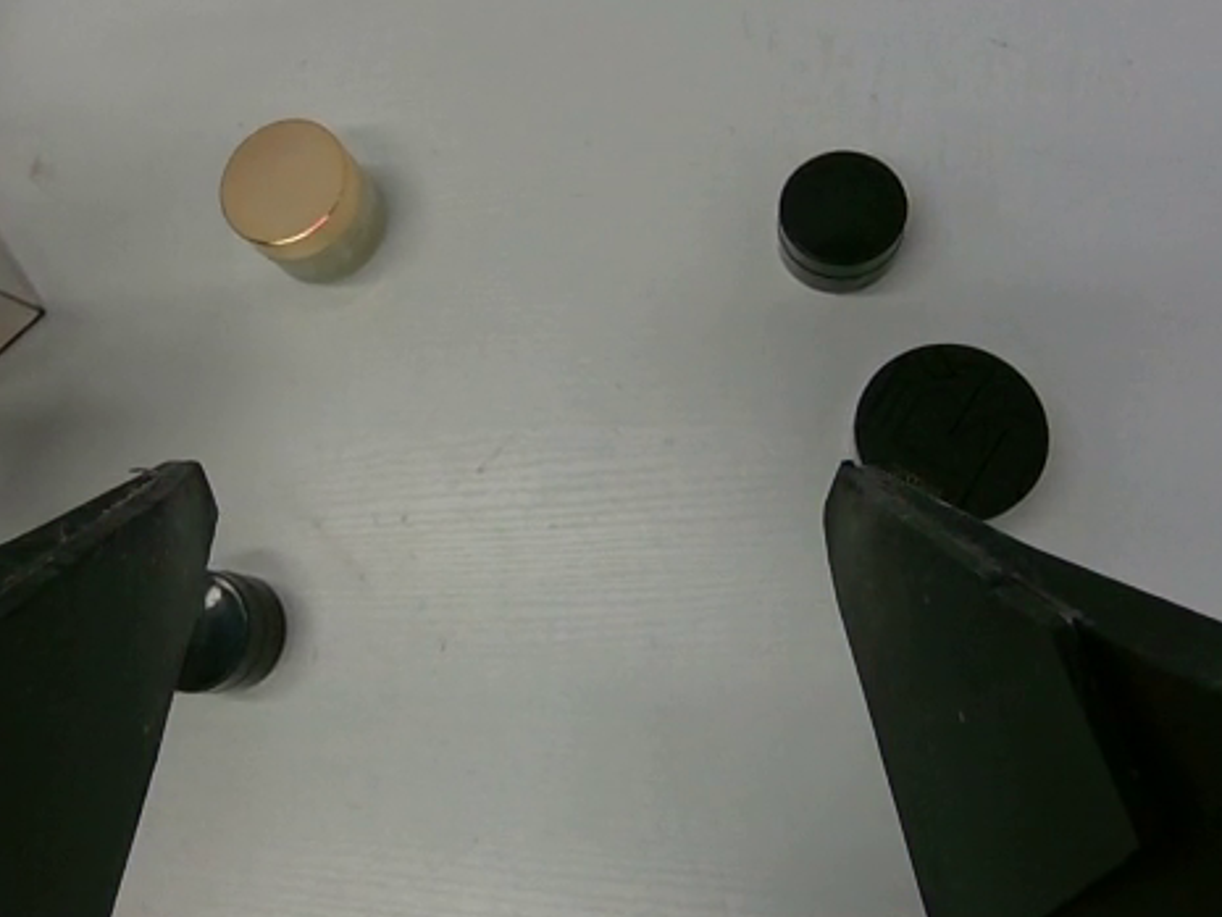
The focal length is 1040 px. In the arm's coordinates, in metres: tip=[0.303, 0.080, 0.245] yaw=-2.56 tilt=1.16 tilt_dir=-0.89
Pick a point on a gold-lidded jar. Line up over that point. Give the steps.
Gold-lidded jar: at (300, 201)
Going straight down, the gripper lands at: (674, 588)
Gap right in the picture ≈ -0.135 m
Gap up in the picture ≈ 0.149 m
Picture right, in the arm's axes = (cos(yaw), sin(yaw)) = (cos(-2.56), sin(-2.56)) = (-0.836, -0.549)
Picture up, in the arm's axes = (-sin(yaw), cos(yaw)) = (0.549, -0.836)
Move = gap right × picture right + gap up × picture up = -0.135 × (-0.836, -0.549) + 0.149 × (0.549, -0.836) = (0.195, -0.050) m
New position = tip + move = (0.303, 0.080) + (0.195, -0.050) = (0.498, 0.030) m
Length of the move = √(0.195² + (-0.050)²) = 0.201 m
Already lined up (within 0.02 m)? 0.201 ≥ 0.02, so no
